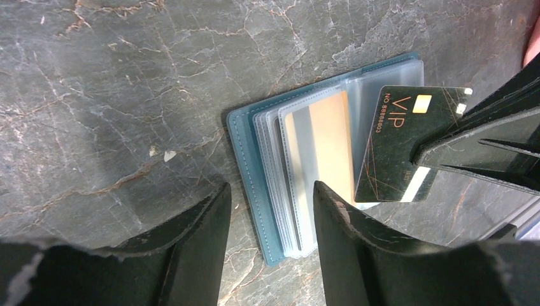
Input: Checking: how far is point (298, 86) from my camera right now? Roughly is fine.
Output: Its depth is about 0.16 meters.
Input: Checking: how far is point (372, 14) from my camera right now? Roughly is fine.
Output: Its depth is about 0.18 meters.
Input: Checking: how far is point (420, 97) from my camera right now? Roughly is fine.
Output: Its depth is about 0.16 meters.
